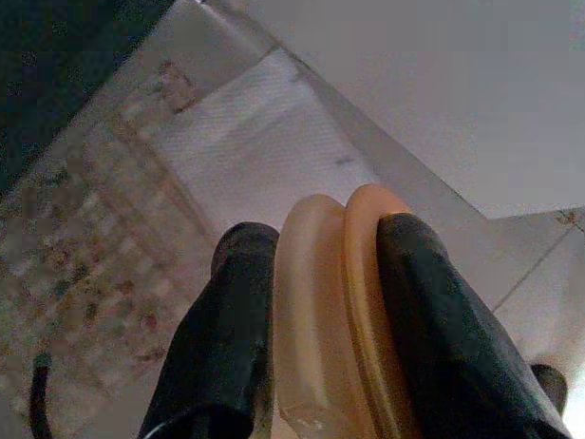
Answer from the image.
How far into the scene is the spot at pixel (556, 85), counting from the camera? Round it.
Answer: Estimated at 28 cm.
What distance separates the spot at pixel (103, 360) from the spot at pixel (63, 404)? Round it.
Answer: I'd say 11 cm.
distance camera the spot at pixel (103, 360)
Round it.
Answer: The camera is 68 cm from the spot at pixel (103, 360).
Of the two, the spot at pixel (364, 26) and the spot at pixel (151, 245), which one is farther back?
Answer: That's the spot at pixel (151, 245).
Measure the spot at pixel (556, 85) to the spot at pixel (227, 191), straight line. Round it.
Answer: approx 50 cm
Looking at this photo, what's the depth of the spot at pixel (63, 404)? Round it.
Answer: The camera is 68 cm from the spot at pixel (63, 404).
